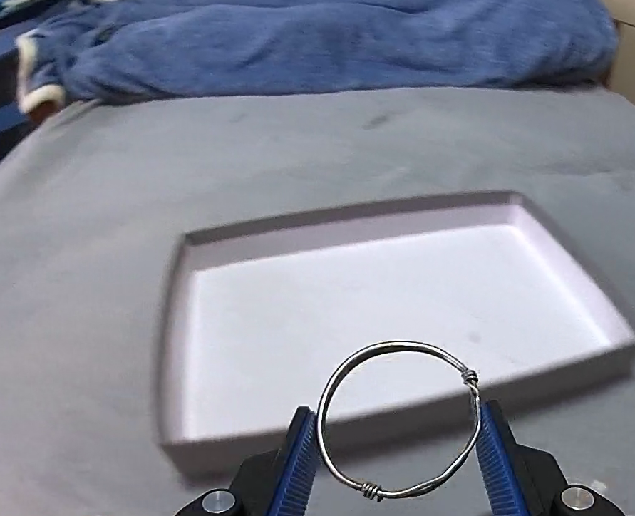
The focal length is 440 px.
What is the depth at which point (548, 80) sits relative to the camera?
84.4cm

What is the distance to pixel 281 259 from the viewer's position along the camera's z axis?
14.03 inches

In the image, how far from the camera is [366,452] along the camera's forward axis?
214mm

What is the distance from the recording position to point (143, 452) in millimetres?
225

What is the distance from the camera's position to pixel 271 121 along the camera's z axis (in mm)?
666

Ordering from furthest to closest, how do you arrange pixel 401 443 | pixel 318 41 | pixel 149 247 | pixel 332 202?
pixel 318 41
pixel 332 202
pixel 149 247
pixel 401 443

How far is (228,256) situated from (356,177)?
0.633 feet

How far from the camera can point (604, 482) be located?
0.573 ft

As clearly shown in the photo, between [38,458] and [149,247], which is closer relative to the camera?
[38,458]

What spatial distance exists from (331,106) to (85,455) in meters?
0.63

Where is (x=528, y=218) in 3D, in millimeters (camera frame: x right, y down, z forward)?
(180, -38, 348)

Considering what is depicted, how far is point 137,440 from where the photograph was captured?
232 mm

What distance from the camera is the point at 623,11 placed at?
1.22 meters

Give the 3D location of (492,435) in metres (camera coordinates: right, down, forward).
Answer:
(0.041, 0.043, 0.094)

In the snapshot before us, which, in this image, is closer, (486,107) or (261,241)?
(261,241)

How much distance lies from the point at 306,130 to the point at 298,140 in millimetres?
38

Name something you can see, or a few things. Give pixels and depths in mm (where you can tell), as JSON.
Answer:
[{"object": "blue blanket", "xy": [328, 24], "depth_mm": 843}, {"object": "grey bed", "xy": [43, 302], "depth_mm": 345}, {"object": "silver wire bangle", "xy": [400, 362]}, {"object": "shallow white tray", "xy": [207, 408], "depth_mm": 245}]

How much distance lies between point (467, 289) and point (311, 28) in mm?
750
